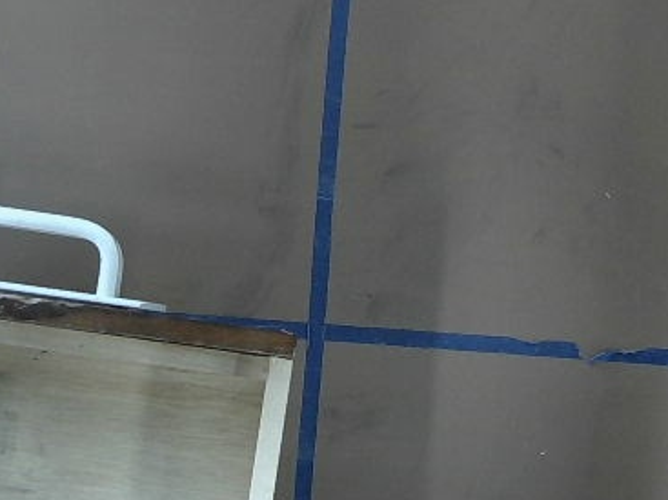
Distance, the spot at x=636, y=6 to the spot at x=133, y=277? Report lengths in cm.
Best guess: 33.0 centimeters.
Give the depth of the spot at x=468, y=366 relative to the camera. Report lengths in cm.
I'd say 49.5 centimeters.
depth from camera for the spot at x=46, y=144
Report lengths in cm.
The camera is 48.0 centimeters from the spot at x=46, y=144.
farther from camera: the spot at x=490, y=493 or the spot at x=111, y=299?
The spot at x=490, y=493 is further away.
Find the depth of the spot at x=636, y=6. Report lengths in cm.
I'd say 49.3 centimeters.
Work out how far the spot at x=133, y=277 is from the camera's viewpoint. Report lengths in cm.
Approximately 48.4 centimeters.
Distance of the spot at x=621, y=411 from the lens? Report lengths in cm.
50.1 centimeters.
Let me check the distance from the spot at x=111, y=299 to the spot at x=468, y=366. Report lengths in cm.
~23.8 centimeters
